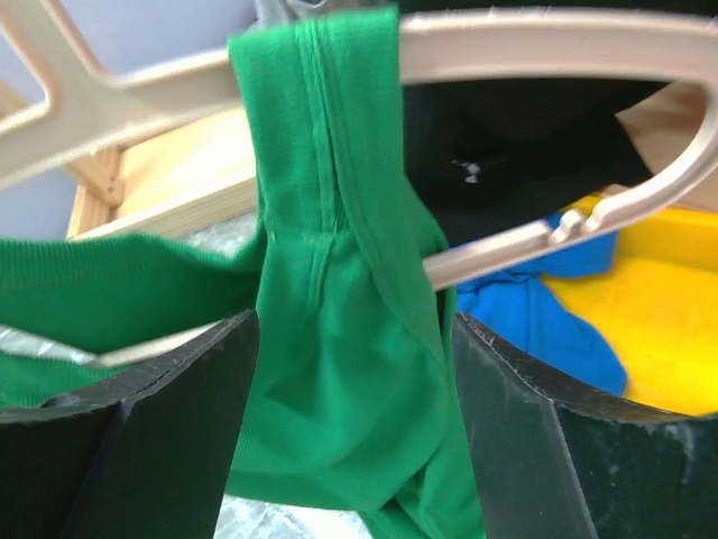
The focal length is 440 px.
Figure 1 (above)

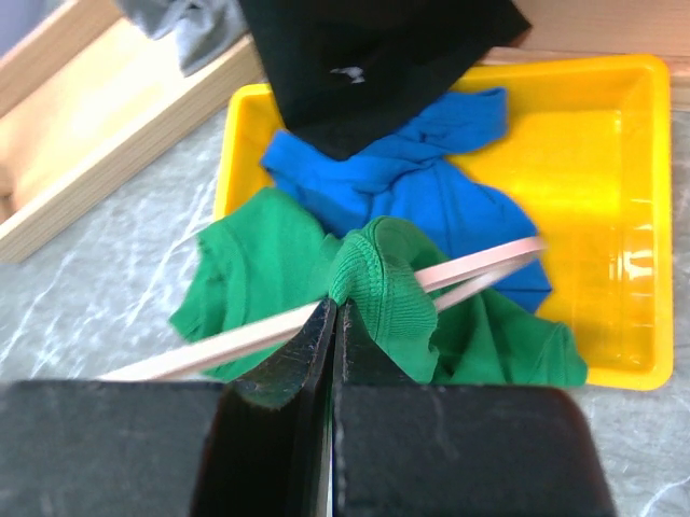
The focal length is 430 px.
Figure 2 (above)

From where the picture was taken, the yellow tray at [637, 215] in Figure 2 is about 33 cm away.
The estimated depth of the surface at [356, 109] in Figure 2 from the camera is 37 cm.
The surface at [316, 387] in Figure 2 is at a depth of 7 cm.
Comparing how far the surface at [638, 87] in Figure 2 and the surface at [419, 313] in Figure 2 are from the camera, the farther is the surface at [638, 87] in Figure 2.
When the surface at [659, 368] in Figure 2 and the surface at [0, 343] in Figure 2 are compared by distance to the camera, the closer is the surface at [659, 368] in Figure 2.
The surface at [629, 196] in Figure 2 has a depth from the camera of 34 cm.
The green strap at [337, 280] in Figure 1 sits 16 cm from the camera.
